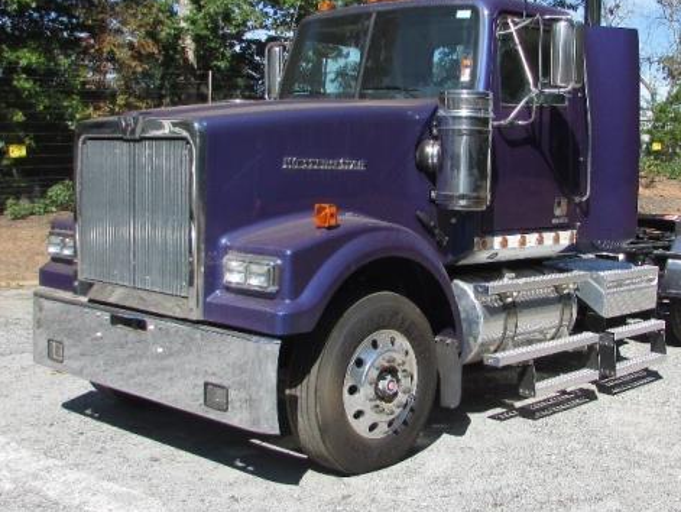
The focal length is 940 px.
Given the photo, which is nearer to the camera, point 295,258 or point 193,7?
point 295,258

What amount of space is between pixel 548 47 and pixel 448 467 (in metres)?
2.84

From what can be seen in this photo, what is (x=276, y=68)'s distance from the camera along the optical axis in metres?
6.98

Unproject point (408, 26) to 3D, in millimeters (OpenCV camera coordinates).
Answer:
(447, -1502, 6086)

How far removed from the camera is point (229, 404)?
4547mm

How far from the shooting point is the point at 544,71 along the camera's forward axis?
241 inches

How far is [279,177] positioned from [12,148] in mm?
10822

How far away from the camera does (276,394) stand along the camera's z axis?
176 inches

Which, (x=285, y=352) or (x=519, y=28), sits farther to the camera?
(x=519, y=28)

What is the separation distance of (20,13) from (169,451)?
12835 mm

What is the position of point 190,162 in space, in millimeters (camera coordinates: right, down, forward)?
(-742, -466, 4735)

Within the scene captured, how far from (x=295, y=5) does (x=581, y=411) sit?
12792 millimetres

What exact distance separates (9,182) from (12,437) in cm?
1031

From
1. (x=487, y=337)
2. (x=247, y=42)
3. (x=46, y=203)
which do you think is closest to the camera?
(x=487, y=337)

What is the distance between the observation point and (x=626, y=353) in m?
8.24

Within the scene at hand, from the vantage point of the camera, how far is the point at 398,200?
549 cm

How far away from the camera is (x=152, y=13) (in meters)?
17.1

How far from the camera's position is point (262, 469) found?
5149 mm

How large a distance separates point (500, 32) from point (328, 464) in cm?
293

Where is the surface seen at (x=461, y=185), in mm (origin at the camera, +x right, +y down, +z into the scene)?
(711, -410, 5425)

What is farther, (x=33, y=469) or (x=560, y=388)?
(x=560, y=388)

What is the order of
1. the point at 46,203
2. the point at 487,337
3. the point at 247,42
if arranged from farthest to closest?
the point at 247,42 > the point at 46,203 > the point at 487,337

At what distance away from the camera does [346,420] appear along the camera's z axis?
15.8 ft
